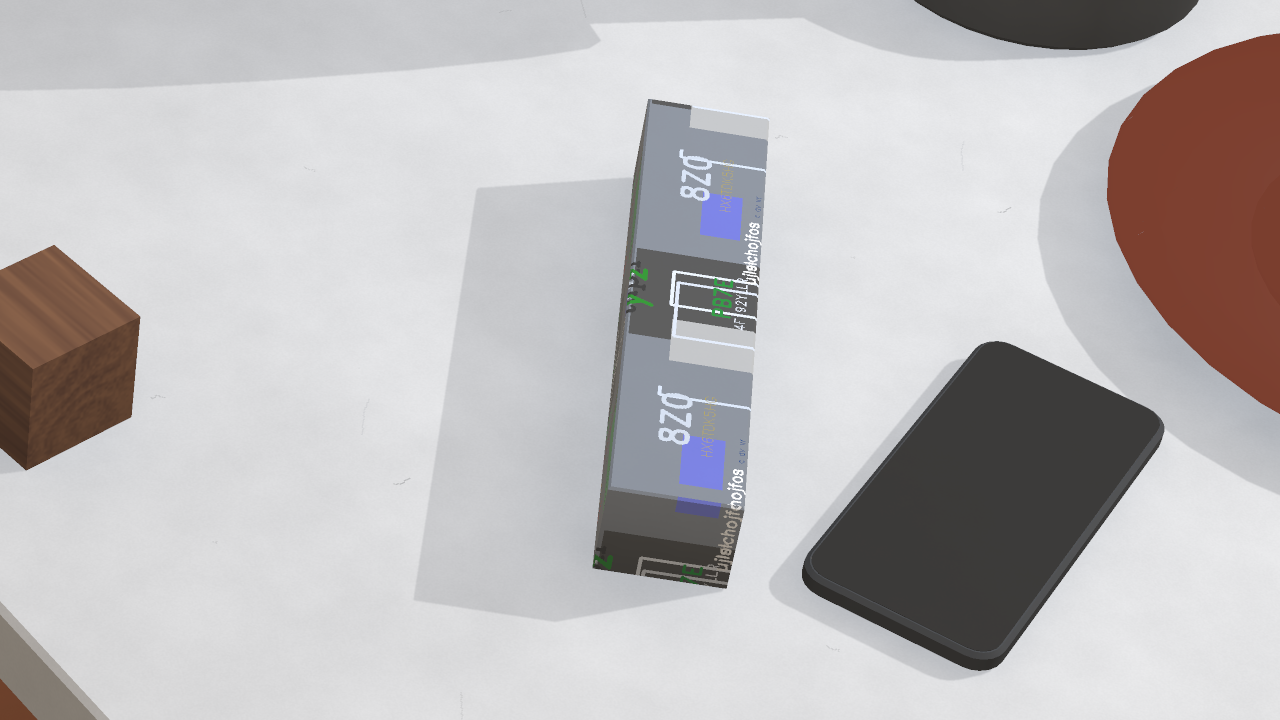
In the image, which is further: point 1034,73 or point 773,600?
point 1034,73

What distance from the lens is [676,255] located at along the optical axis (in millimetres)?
1321

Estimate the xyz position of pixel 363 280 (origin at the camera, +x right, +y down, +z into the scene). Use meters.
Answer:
(-0.093, -0.027, 1.343)

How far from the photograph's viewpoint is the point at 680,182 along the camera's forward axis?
4.431 feet

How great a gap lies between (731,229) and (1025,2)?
0.688 feet

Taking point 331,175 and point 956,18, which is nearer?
point 331,175

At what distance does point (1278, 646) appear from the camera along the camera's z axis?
1.27m

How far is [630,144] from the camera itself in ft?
4.66

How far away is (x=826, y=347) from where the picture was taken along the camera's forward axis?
1.35 metres

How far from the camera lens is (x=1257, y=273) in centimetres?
141.2

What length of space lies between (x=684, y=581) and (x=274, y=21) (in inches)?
12.16

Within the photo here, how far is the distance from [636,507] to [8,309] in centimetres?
20.6

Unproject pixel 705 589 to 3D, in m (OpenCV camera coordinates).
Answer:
(0.021, 0.072, 1.254)

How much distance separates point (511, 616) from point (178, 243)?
200 millimetres

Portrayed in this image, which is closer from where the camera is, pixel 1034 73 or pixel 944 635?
pixel 944 635

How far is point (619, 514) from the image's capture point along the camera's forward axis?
1.24m

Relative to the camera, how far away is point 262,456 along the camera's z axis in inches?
50.00
